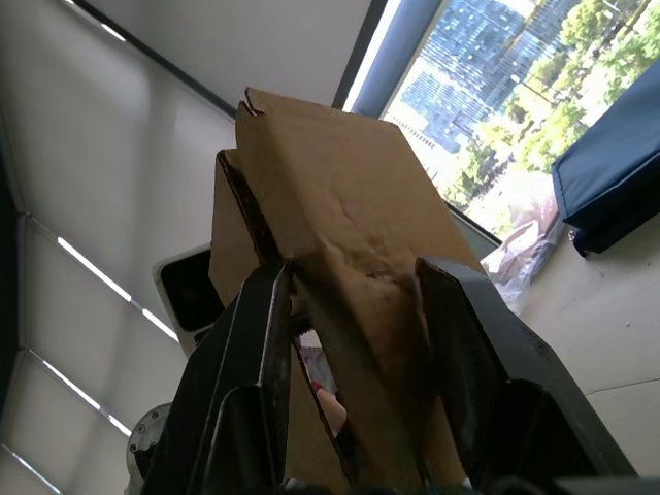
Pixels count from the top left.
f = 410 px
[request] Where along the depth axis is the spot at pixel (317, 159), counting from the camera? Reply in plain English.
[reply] Close to 106mm.
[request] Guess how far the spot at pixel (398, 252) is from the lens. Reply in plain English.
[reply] I'd estimate 105mm.
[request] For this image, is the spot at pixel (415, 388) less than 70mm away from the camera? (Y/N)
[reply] N.
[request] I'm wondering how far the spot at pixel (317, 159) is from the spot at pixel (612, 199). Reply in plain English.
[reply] approx 395mm
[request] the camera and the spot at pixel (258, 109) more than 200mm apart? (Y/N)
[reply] N.
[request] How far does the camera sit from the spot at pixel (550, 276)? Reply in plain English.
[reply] It's about 499mm away.
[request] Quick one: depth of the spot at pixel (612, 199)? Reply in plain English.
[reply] Roughly 388mm.
